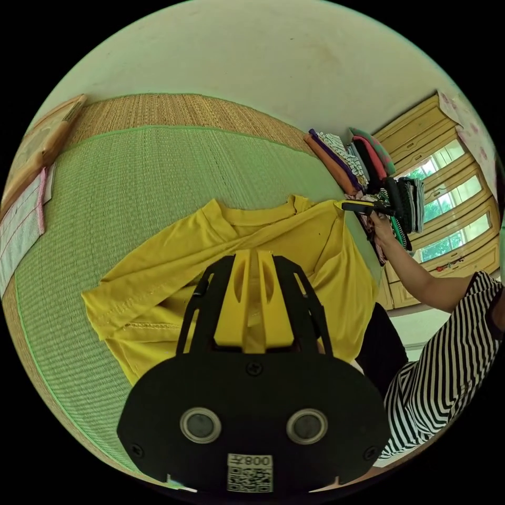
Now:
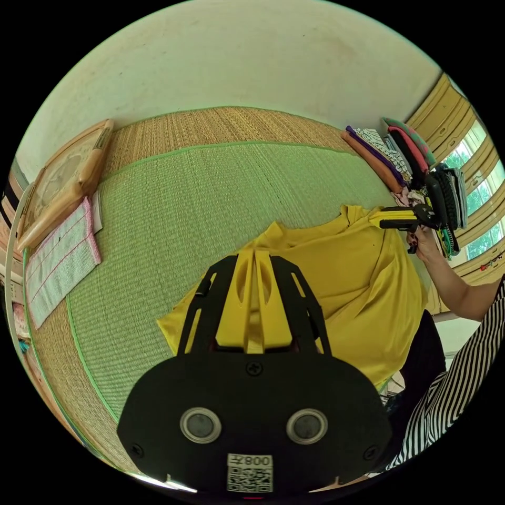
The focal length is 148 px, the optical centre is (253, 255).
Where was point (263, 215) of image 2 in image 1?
[205, 194]
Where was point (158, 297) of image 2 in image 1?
[88, 268]
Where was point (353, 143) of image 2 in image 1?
[314, 145]
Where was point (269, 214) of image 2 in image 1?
[211, 192]
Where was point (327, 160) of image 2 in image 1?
[282, 155]
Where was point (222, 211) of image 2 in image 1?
[163, 186]
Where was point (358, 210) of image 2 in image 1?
[305, 201]
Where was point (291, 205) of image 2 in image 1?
[236, 187]
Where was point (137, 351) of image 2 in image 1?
[68, 328]
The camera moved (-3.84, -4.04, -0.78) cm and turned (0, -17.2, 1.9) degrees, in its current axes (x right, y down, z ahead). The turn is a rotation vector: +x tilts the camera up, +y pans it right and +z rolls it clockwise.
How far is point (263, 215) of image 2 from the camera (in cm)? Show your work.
In image 1: (205, 194)
Lens distortion: too large to triangulate
Depth ≈ 30.2 cm
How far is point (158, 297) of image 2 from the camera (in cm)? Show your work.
In image 1: (88, 268)
Lens distortion: too large to triangulate
Depth ≈ 20.6 cm
